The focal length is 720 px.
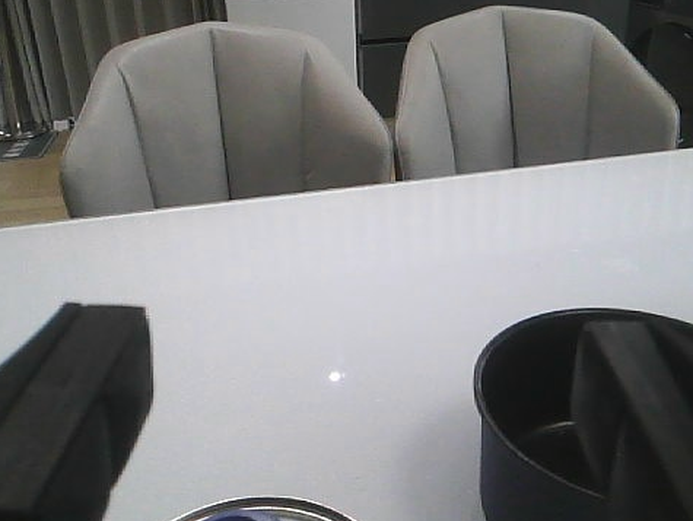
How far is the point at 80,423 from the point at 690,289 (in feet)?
2.192

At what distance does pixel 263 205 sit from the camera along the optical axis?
0.885 m

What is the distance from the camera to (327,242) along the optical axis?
2.570ft

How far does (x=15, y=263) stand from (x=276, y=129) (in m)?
0.498

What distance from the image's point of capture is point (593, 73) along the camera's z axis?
3.974 ft

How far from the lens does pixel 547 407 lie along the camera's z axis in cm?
48.6

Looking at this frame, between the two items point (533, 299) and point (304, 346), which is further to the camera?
point (533, 299)

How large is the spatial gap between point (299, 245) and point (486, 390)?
1.267 feet

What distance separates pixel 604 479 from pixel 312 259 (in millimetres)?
647

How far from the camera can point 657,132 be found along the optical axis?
1168 mm

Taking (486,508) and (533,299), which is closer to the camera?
(486,508)

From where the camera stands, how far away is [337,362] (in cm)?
58.5

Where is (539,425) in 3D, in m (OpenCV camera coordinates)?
(0.127, 0.108, 0.485)

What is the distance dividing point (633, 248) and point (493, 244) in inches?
5.59

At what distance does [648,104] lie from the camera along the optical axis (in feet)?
3.830

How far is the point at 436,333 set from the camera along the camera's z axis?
614 millimetres

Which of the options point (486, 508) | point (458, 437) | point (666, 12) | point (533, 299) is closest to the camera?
point (486, 508)

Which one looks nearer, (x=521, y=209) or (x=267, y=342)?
(x=267, y=342)

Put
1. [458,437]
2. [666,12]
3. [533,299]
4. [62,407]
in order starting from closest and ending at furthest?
[62,407]
[458,437]
[533,299]
[666,12]

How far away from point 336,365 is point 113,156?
0.621 metres

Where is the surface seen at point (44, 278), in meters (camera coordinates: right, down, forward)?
(-0.301, 0.016, 0.736)

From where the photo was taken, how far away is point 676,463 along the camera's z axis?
92 millimetres

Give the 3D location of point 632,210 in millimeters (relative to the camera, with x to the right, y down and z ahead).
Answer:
(331, -57, 824)
